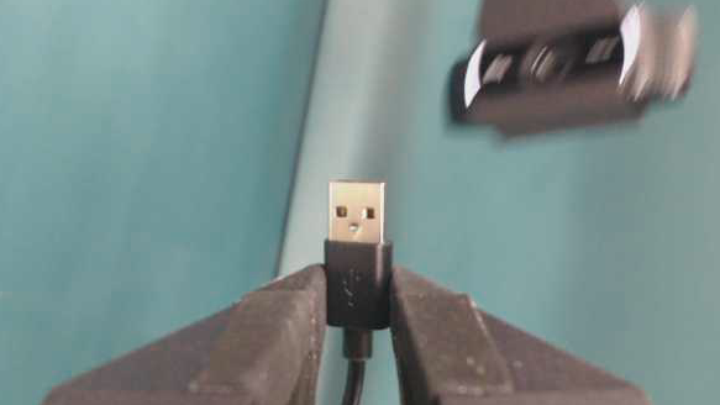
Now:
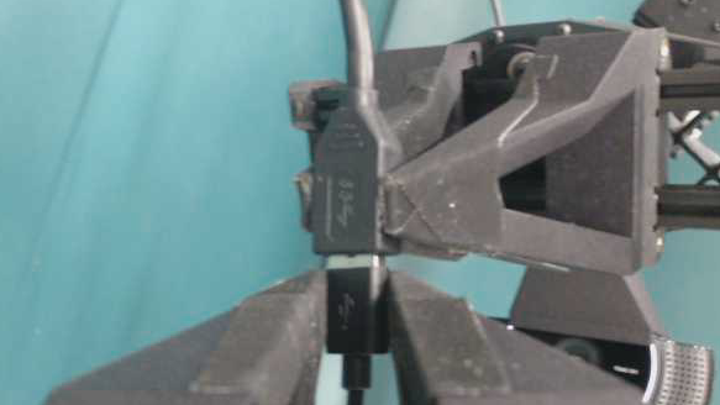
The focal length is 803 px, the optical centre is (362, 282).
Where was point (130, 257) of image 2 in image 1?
[63, 105]
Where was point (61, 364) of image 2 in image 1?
out of view
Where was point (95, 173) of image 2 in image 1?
[14, 10]
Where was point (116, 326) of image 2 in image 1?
[56, 177]
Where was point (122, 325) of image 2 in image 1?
[63, 177]
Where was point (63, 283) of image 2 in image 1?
out of view
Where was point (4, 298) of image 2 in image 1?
out of view
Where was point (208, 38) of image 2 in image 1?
out of view
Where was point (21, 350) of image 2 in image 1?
out of view
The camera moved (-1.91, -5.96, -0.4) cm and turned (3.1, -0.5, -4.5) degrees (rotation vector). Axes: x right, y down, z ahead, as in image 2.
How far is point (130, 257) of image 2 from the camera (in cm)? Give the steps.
Match in image 1: (63, 105)
Lens distortion: small
Corrected for the turn = (63, 105) rotated by (-3.1, 0.5, 4.5) degrees = (87, 128)
Parallax in y = 128 - 257 = -129 px
Pixels from centre = 128 - 282 = -154 px
Depth = (focal length · move down - pixels from centre · move ahead) / parallax = (803 · (-5.96) - (-154) · (-0.4)) / (-129) = (-4785.88 - 61.6) / (-129) = -4847.48 / (-129) = 37.6 cm
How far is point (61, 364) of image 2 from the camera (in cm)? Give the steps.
Match in image 1: out of view, so can't triangulate
Depth ≈ 35.1 cm
